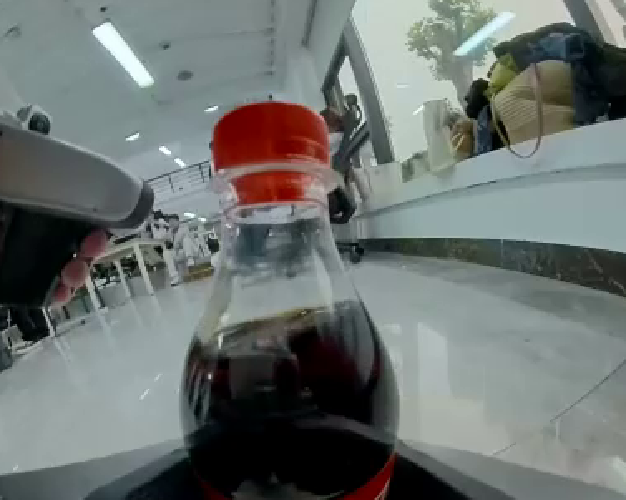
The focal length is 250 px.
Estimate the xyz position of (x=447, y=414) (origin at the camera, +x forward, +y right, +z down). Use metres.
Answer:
(0.225, 0.157, 0.177)

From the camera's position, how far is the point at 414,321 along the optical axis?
20.07 inches

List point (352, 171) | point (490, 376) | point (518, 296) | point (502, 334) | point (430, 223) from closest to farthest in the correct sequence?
point (490, 376) < point (502, 334) < point (518, 296) < point (430, 223) < point (352, 171)

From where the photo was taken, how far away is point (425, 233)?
4.032ft

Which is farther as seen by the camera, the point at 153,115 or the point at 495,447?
the point at 153,115

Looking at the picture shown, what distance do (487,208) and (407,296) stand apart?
18.01 inches

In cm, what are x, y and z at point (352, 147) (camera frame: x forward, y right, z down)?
(165.8, 25.9, -68.0)

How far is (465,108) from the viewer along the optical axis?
865 mm

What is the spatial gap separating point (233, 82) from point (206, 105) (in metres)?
0.56

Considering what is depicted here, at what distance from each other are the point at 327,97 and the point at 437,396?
3.16m

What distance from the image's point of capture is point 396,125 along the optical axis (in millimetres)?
1883

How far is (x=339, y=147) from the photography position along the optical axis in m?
1.59

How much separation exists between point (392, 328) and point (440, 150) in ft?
2.53

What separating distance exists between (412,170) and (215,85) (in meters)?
3.24

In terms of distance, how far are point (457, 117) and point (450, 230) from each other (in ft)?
1.48

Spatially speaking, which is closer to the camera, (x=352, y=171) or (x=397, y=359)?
(x=397, y=359)

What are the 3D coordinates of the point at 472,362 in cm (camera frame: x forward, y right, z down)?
(31.1, 23.9, 15.4)

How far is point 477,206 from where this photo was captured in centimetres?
85.4

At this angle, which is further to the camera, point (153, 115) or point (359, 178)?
point (153, 115)

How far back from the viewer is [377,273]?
111.3 centimetres

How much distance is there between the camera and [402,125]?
5.939 feet

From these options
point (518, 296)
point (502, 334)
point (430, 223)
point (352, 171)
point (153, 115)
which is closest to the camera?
point (502, 334)

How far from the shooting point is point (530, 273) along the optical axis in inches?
25.69
